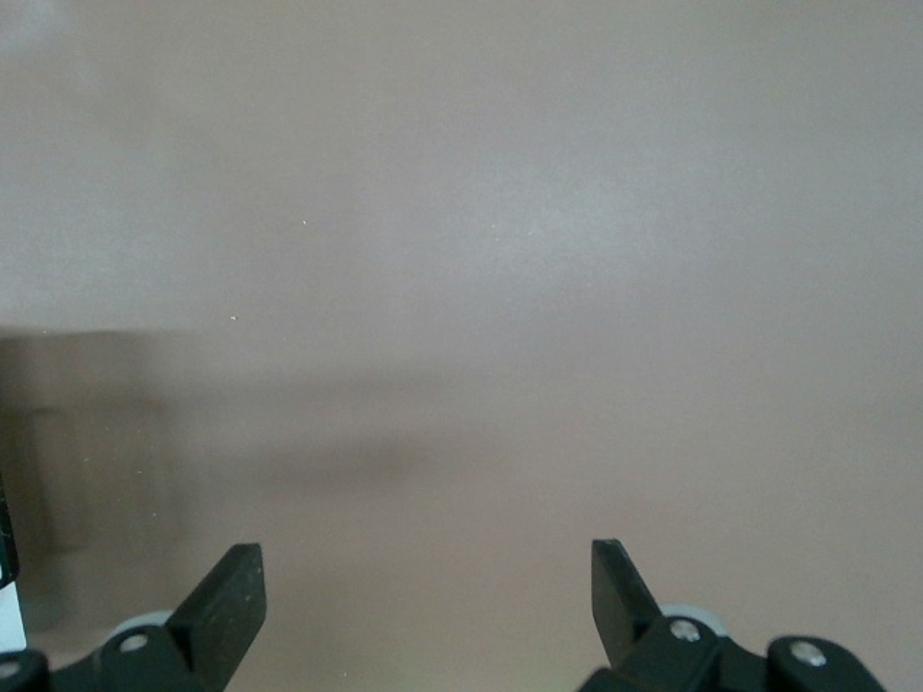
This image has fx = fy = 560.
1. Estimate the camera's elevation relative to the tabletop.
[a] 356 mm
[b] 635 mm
[b] 635 mm
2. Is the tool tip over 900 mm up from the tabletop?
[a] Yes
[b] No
[b] No
